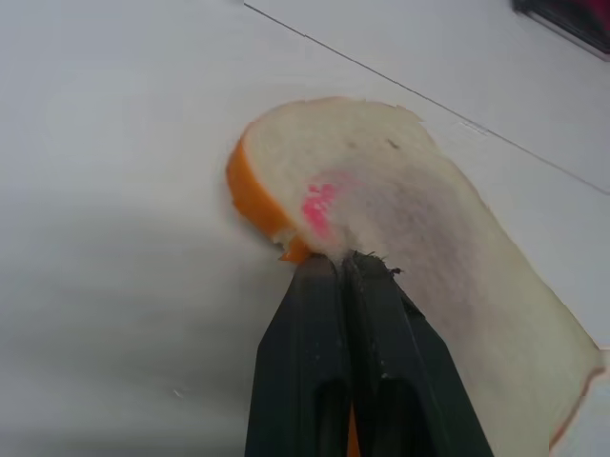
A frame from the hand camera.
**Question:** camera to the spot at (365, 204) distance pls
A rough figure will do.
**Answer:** Close to 12 cm.

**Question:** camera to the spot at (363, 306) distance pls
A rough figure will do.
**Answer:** Close to 7 cm.

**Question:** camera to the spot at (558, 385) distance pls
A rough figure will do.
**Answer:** Close to 12 cm.

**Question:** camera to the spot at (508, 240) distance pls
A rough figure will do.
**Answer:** Close to 15 cm.

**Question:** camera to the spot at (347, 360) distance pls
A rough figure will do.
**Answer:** Close to 6 cm.

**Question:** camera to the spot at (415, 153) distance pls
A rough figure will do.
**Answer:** Close to 14 cm.

